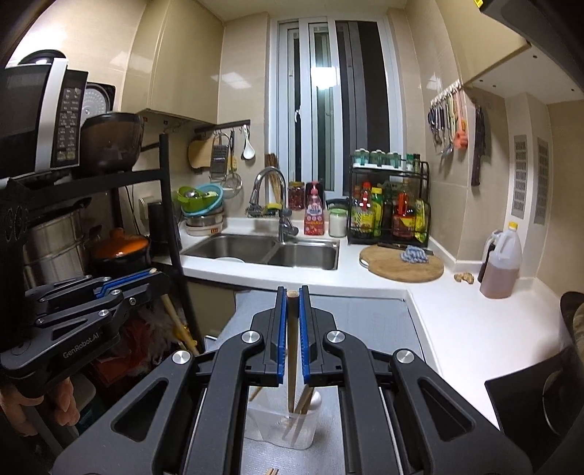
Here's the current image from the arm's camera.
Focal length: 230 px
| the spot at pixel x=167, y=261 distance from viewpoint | 82.0 cm. |
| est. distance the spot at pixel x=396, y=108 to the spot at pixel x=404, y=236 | 71.6 cm. |
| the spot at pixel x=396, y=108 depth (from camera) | 98.8 cm. |
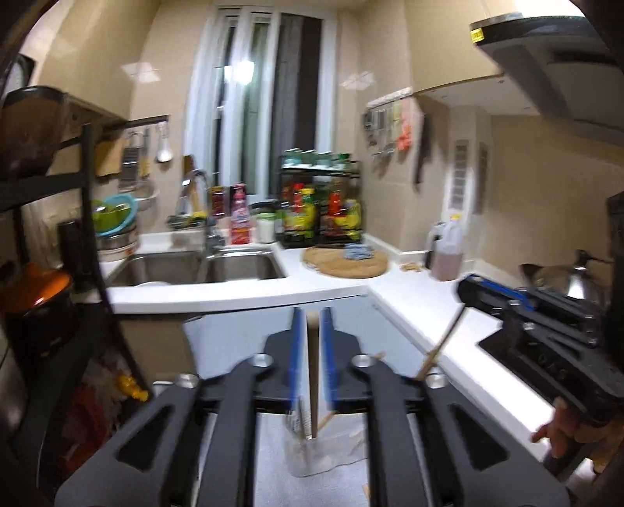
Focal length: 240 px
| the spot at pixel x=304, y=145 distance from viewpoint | 119.4 cm. |
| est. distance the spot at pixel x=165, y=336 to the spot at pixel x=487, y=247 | 125.8 cm. |
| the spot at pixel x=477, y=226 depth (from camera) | 82.8 cm. |
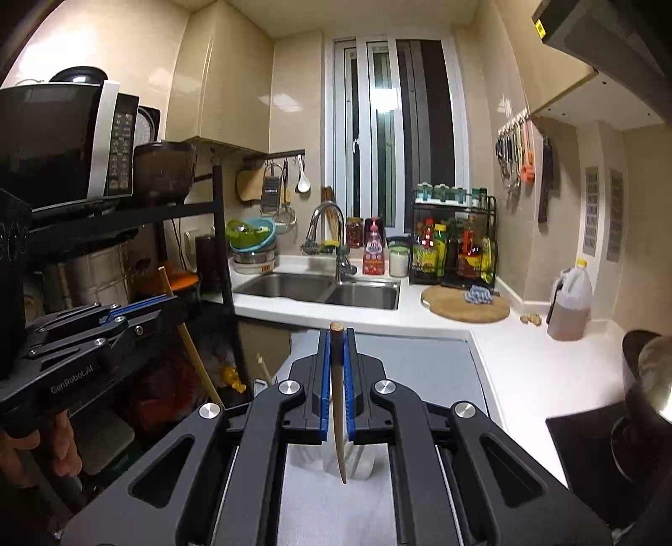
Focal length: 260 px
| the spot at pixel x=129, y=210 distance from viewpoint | 43.1 cm. |
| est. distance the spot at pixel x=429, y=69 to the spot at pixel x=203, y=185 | 134.8 cm. |
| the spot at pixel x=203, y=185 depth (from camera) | 107.4 cm. |
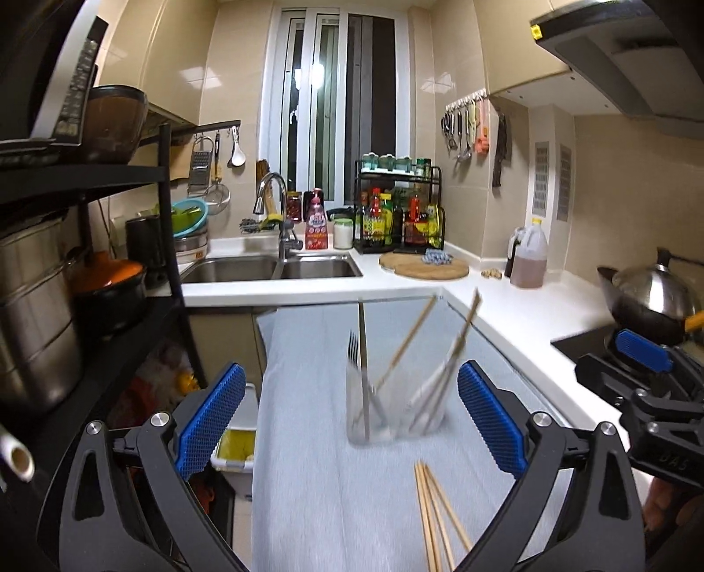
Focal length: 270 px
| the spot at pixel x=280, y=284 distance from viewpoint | 80.2 cm. |
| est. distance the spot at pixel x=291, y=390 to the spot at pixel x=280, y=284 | 41.5 cm. |
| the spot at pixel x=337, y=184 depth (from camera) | 130.0 cm. |
